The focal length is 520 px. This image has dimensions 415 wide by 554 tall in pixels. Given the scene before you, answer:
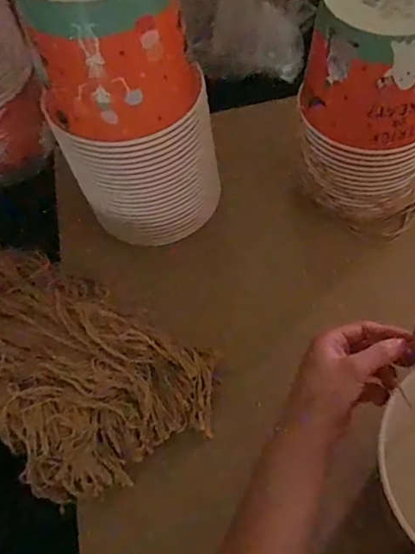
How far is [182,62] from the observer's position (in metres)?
0.470

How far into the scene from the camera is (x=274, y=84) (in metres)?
0.754

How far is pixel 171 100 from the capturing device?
1.558ft

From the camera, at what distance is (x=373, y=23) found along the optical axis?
17.20 inches

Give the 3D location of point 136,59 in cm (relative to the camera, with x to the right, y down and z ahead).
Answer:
(-5.7, -18.2, 42.9)

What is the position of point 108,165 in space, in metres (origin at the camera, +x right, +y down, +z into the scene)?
(-0.096, -0.114, 0.534)

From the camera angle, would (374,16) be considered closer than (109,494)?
Yes

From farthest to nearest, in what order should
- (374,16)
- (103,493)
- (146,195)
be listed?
(146,195), (103,493), (374,16)

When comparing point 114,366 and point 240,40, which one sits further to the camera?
point 240,40

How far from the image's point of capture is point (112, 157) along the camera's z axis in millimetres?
520

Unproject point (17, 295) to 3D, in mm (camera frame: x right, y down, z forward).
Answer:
(-184, 15, 546)

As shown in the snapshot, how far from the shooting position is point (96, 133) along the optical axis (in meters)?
0.488

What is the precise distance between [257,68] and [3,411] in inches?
21.89

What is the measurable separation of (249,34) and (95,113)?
14.39 inches

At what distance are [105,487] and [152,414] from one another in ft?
0.240

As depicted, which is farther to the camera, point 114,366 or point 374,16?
point 114,366

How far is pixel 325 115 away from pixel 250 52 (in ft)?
0.866

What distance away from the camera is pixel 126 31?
0.414 metres

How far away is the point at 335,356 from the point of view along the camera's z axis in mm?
410

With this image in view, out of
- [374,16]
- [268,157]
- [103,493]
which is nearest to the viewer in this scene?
[374,16]

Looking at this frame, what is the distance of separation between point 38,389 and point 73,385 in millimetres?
30

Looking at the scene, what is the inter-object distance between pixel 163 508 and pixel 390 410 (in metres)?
0.238

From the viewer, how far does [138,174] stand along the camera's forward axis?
1.772 ft
